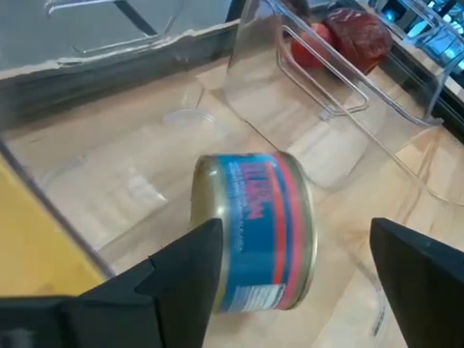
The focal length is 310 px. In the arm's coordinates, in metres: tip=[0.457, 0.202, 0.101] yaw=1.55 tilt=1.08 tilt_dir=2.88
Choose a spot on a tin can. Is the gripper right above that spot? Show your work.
Tin can: pixel (255, 227)
Going straight down, the gripper lands at: (272, 258)
Gap right in the image: about -0.010 m
Gap up in the image: about 0.010 m
Image right, in the arm's axes = (cos(yaw), sin(yaw)) = (cos(1.55), sin(1.55)) = (0.021, 1.000)
Image up, in the arm's axes = (-sin(yaw), cos(yaw)) = (-1.000, 0.021)
Move = gap right * image right + gap up * image up = -0.010 * (0.021, 1.000) + 0.010 * (-1.000, 0.021) = (-0.010, -0.010) m
Goal = tip + move = (0.457, 0.202) + (-0.010, -0.010) = (0.447, 0.192) m
Length of the move = sqrt((-0.010)^2 + (-0.010)^2) = 0.014 m
Lined up (within 0.02 m)? 0.014 < 0.02, so yes
